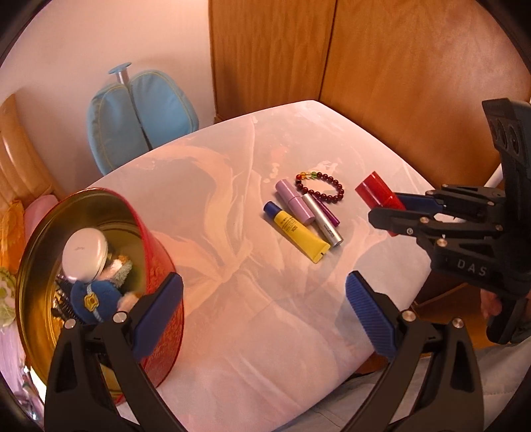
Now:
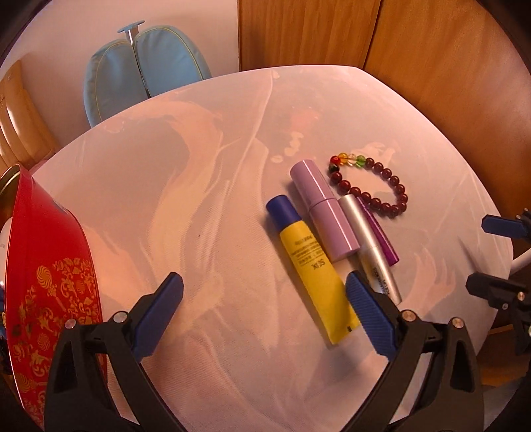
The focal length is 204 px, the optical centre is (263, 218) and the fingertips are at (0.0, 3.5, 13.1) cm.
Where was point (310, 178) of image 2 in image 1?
[285, 188]
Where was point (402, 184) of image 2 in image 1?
[340, 184]
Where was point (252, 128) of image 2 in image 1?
[248, 163]
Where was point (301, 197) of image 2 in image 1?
[282, 198]
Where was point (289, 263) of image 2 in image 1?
[281, 230]
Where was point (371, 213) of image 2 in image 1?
[321, 201]
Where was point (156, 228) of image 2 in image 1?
[208, 224]
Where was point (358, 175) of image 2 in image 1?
[313, 183]
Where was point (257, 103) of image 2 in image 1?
[247, 146]
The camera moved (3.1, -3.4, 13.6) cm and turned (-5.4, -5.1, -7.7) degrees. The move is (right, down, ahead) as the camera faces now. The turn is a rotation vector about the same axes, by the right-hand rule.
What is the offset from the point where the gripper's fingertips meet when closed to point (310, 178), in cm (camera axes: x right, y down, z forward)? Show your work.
In image 1: (285, 188)
Lens distortion: small
With the camera's turn undone = (285, 188) rotated by (5.4, 5.1, 7.7) degrees = (309, 172)
Disparity in y = 172 - 178 = -6 px, too small to triangulate
Depth by eye ~ 13.8 cm
Right of the camera ~ 3.3 cm
Down from the camera ~ -2.8 cm
Offset = (right, down, depth) - fingertips = (3.3, -2.8, 13.8) - (0.0, 3.5, 13.1) = (3.3, -6.3, 0.7) cm
Would closing now pinch that exact spot? no
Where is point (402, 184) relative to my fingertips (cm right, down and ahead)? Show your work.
In image 1: (340, 184)
Lens distortion: too large to triangulate
Depth by eye ~ 15.5 cm
Right of the camera ~ 12.8 cm
Down from the camera ~ -3.1 cm
Offset = (right, down, depth) - fingertips = (12.8, -3.1, 15.5) - (0.0, 3.5, 13.1) = (12.8, -6.6, 2.4) cm
Would closing now pinch that exact spot? no
